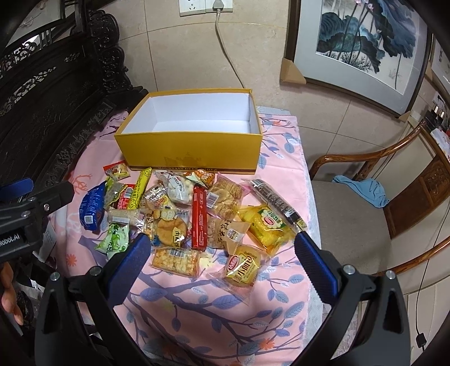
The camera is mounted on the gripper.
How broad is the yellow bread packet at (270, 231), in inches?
About 2.2 in.
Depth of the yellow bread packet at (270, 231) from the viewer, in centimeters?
Approximately 28.0 cm.
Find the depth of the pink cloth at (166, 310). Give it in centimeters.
About 22.9 cm.
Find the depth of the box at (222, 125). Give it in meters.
0.519 m, roughly.
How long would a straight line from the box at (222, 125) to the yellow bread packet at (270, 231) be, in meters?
Just about 0.367 m.
